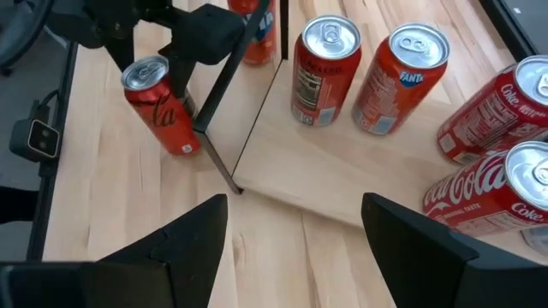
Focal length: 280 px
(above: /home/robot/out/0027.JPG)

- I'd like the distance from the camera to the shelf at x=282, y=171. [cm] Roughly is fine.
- 34 centimeters
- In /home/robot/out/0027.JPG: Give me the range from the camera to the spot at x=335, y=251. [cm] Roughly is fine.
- 34 centimeters
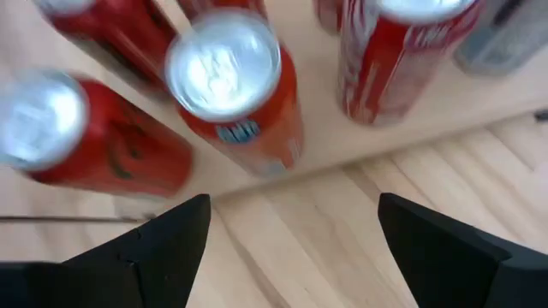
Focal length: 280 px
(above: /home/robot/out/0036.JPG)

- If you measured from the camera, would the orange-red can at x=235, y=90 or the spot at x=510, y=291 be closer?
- the spot at x=510, y=291
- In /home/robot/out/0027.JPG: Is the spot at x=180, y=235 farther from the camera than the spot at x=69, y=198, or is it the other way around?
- the spot at x=69, y=198
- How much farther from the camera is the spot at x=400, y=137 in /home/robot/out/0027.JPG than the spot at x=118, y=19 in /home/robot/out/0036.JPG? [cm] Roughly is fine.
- 18 centimeters
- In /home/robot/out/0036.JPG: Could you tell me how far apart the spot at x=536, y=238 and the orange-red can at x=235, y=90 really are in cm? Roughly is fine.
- 28 centimeters
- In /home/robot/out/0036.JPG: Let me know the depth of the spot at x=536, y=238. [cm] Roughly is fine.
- 23 centimeters
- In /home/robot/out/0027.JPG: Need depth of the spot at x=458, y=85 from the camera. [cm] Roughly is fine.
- 43 centimeters
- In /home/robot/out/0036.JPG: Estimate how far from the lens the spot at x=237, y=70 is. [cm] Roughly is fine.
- 13 centimeters
